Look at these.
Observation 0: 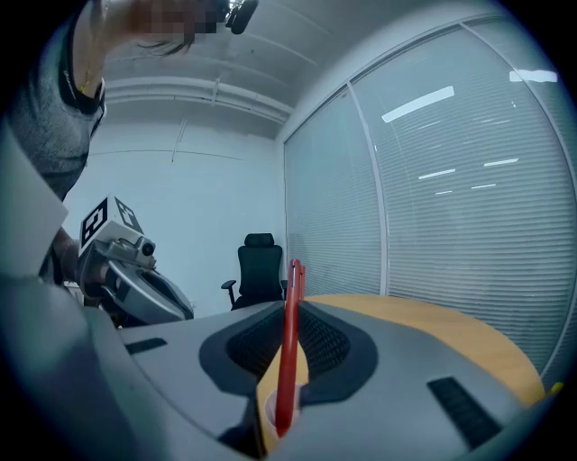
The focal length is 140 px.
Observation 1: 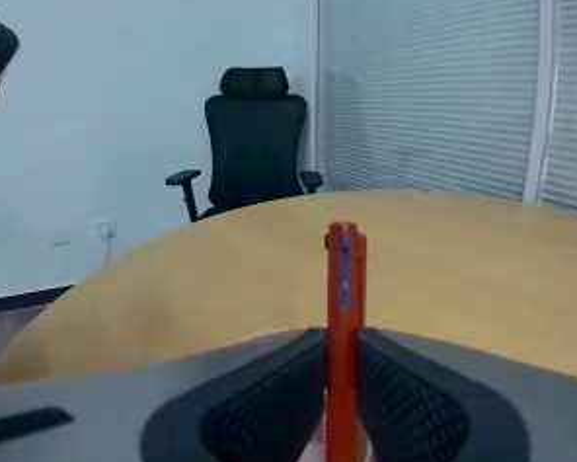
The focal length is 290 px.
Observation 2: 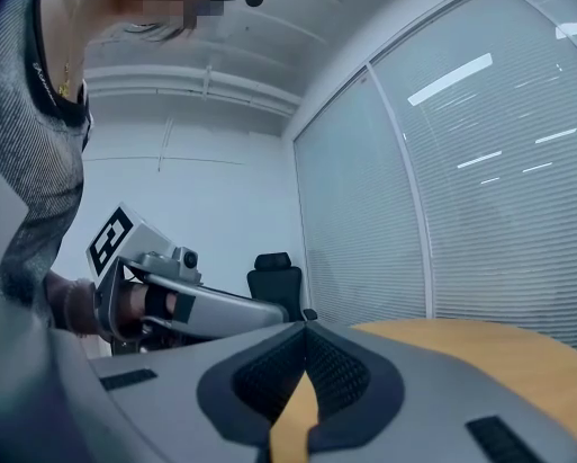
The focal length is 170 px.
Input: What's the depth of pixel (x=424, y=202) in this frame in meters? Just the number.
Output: 0.68
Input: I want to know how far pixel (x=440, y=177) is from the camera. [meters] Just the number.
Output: 0.60
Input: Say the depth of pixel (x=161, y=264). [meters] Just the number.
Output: 0.13
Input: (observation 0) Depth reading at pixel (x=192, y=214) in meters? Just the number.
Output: 1.35
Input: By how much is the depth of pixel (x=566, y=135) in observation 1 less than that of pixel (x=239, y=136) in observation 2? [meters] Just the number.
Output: 1.38
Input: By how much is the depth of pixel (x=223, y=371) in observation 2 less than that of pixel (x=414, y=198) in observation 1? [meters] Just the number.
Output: 0.60
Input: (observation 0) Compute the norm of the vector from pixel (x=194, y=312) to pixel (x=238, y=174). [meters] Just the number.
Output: 1.76
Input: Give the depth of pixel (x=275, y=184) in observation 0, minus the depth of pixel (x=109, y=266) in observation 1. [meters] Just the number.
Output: 1.44
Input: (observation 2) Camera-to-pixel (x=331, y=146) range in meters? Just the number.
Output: 1.30
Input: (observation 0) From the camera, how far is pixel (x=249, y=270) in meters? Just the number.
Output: 1.49
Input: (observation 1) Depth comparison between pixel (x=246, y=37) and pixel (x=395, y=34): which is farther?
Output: pixel (x=246, y=37)
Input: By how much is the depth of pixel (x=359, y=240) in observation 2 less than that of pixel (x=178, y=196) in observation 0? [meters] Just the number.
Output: 0.20
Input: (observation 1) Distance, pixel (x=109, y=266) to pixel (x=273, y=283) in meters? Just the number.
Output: 0.24
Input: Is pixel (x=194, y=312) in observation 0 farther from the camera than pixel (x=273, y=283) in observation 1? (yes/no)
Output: yes
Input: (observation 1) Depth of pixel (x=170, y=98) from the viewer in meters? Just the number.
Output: 1.39
